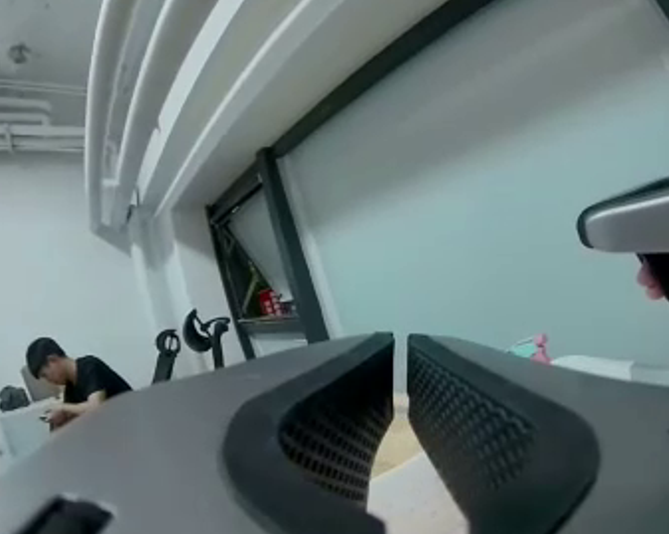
Tell me the distance between the surface at <288, 106> and the surface at <536, 255>. [inches] About 42.9 inches
Tell me the distance between the surface at <298, 106> and the surface at <175, 110>. [inches] About 27.8 inches
Tell me the distance between the surface at <401, 102> and the surface at <588, 50>. [inches] About 25.4 inches
Is the surface at <536, 255> in front of the surface at <288, 106>, as seen from the camera? (yes/no) Yes
Which is farther away in this picture, the surface at <588, 50> or the surface at <511, 10>? The surface at <511, 10>
Work out how much farther the surface at <175, 110> lies from the camera than the surface at <401, 102> does. [inches] About 16.2 inches
Give me the depth of the surface at <298, 106>. [inches] About 45.4 inches
